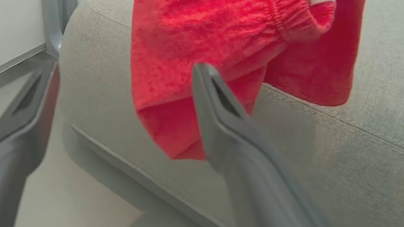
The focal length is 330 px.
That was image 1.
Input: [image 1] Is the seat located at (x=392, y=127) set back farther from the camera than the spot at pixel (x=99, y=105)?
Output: No
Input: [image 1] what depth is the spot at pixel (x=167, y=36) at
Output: 8.1 in
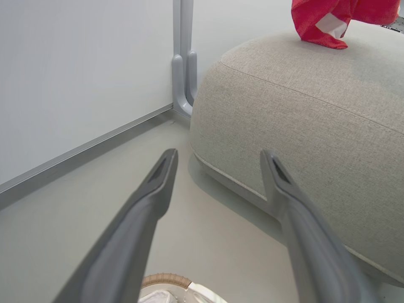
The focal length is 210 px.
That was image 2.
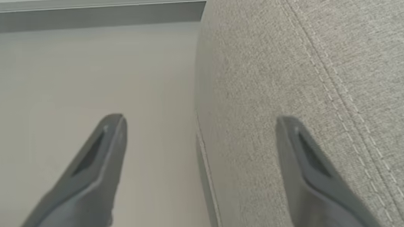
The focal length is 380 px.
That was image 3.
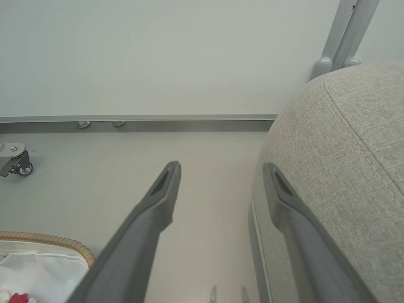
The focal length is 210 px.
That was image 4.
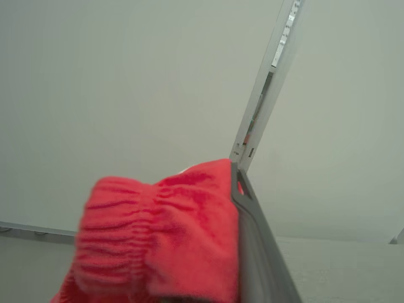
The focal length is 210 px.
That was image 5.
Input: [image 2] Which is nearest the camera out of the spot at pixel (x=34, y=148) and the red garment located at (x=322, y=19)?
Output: The red garment located at (x=322, y=19)
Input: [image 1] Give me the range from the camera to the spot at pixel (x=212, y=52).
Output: 7.7 in
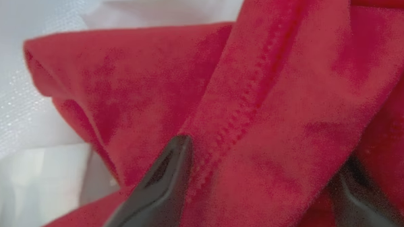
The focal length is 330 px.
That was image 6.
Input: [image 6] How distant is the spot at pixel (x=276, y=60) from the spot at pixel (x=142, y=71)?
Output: 1.6 in
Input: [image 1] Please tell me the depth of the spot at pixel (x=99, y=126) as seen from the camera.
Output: 19.8 in
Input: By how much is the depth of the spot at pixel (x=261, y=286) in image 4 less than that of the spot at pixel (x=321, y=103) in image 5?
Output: 11.3 in
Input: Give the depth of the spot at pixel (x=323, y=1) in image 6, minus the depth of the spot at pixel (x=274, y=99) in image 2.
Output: -8.6 in
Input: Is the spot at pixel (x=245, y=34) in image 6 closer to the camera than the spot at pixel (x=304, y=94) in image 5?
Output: Yes
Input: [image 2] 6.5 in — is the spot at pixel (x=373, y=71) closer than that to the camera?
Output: No
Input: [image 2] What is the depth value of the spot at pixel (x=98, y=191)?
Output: 20.5 in
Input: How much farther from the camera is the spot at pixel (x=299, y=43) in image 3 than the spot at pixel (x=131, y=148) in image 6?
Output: 4.8 in
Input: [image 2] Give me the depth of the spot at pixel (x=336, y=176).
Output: 11.3 in
